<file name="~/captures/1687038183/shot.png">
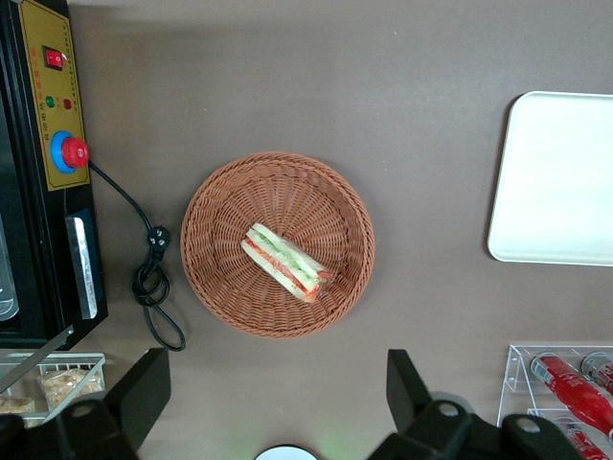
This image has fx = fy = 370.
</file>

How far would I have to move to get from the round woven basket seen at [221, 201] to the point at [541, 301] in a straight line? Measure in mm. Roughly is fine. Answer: Roughly 567 mm.
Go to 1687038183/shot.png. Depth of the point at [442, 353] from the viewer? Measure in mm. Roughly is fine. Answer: Roughly 665 mm.
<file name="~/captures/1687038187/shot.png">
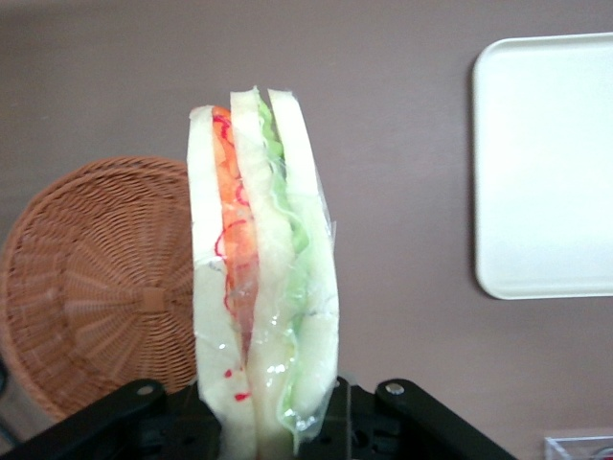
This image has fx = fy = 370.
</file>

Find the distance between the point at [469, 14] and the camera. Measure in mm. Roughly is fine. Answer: Roughly 379 mm.
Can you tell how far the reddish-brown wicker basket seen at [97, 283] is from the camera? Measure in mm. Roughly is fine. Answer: Roughly 396 mm.
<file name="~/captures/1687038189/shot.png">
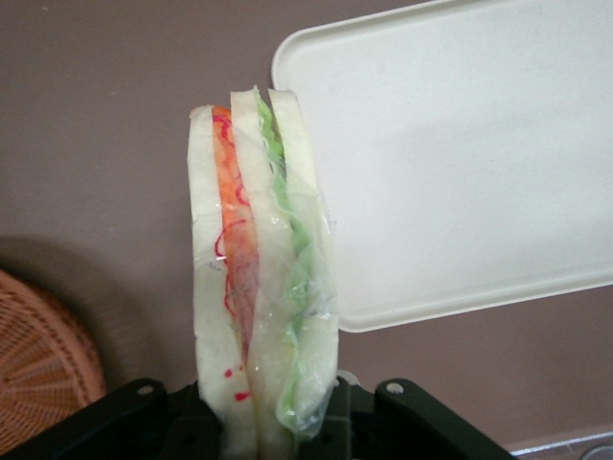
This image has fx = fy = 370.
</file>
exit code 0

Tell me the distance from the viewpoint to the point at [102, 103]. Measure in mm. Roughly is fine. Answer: Roughly 329 mm.
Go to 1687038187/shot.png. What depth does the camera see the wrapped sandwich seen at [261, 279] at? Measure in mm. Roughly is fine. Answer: Roughly 101 mm.
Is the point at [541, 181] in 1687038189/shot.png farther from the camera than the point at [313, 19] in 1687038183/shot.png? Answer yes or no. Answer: No.
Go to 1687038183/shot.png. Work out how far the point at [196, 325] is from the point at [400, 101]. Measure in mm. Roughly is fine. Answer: Roughly 502 mm.
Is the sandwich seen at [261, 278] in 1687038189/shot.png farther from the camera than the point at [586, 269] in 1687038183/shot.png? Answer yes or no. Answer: No.
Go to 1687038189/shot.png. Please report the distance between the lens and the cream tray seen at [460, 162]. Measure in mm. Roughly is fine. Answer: Roughly 328 mm.
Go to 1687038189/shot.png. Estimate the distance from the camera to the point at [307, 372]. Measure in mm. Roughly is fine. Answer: Roughly 106 mm.
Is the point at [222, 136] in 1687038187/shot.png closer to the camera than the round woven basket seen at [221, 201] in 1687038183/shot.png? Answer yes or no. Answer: Yes.
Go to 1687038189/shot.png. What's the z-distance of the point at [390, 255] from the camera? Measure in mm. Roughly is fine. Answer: Roughly 340 mm.
